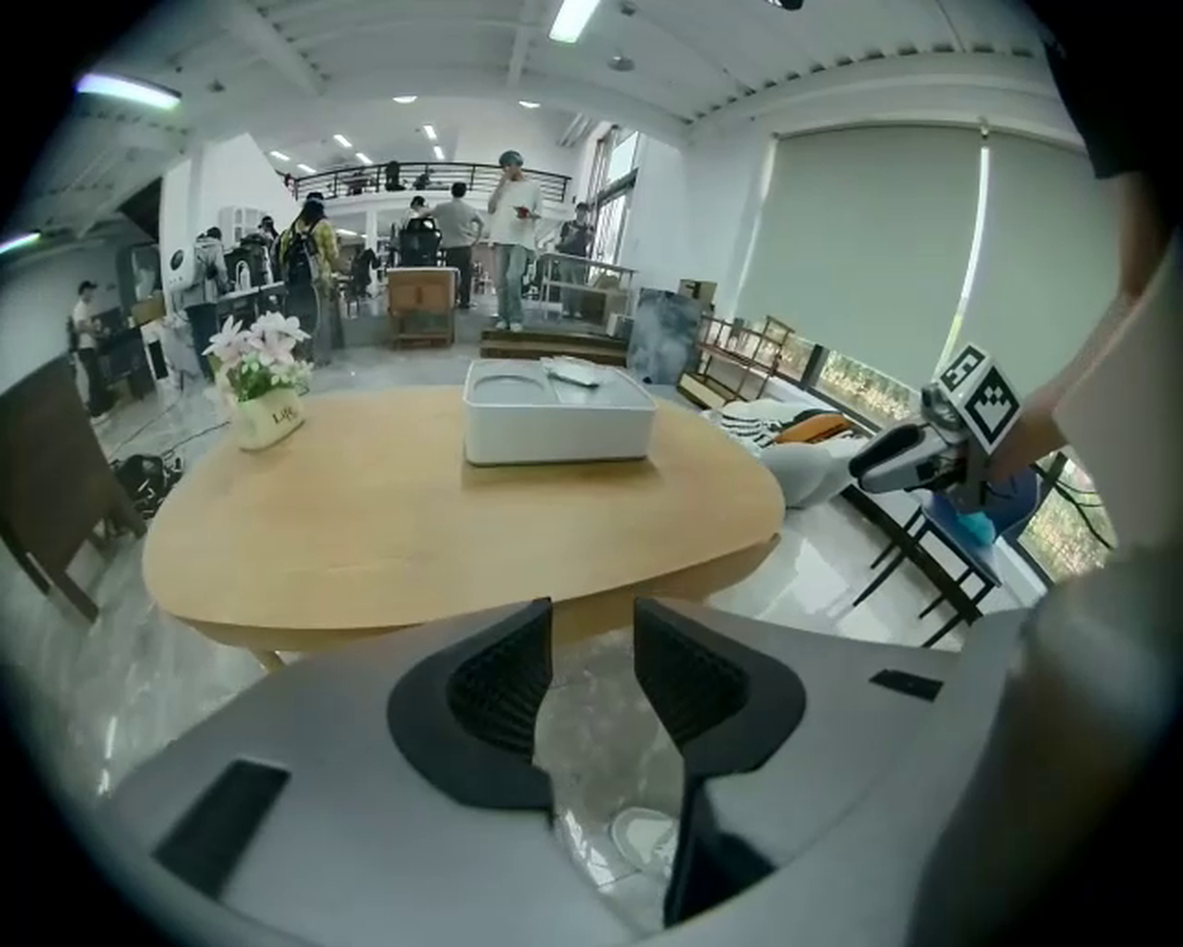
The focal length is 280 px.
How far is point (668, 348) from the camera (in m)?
2.348
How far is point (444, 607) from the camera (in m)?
0.190
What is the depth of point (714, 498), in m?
0.374
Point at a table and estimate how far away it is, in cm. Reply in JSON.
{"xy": [372, 520], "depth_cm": 24.0}
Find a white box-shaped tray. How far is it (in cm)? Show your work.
Location: (557, 417)
Endpoints: (465, 412), (656, 408)
Size in the image = √((656 − 465)² + (412 − 408)²) = 191 px
True size ≈ 24.2 cm
Depth = focal length × true size ÷ size in the image = 280 × 24.2 ÷ 191 = 35.5 cm
